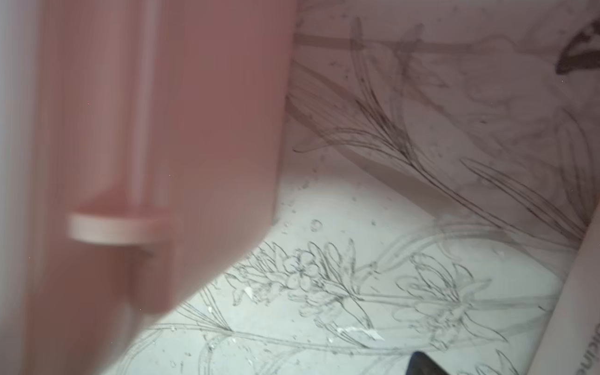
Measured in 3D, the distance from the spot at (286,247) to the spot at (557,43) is 6.1 inches.
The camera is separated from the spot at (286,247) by 7.3 inches.
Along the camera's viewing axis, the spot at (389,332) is 7.0 inches out.
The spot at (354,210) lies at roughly 7.0 inches from the camera.
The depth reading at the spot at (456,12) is 6.6 inches.
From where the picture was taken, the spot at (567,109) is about 6.3 inches away.
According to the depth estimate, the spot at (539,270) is 6.5 inches from the camera.
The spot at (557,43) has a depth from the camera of 6.3 inches.
